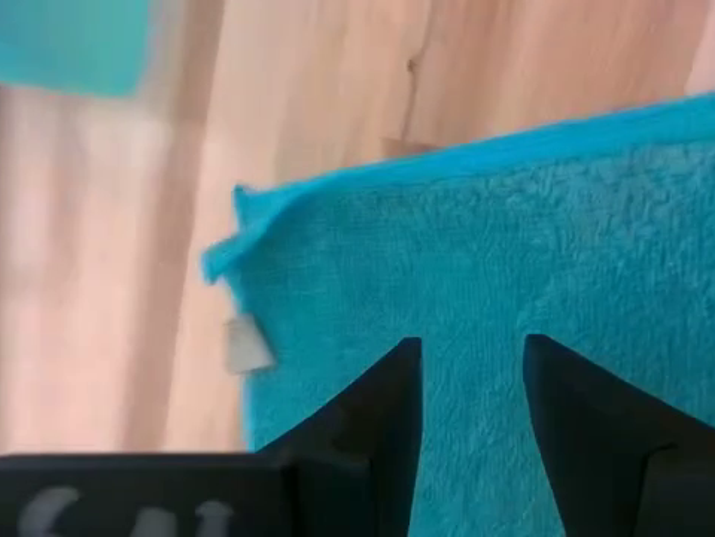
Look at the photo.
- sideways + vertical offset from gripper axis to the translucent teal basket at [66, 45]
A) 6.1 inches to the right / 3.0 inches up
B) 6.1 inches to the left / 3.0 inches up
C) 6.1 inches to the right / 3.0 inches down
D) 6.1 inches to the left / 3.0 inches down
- B)
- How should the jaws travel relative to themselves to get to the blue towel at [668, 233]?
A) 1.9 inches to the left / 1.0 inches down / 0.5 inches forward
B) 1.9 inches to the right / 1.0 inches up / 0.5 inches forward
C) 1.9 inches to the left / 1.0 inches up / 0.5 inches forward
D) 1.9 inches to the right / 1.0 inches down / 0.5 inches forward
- B)
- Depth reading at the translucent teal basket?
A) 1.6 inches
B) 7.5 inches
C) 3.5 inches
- B)
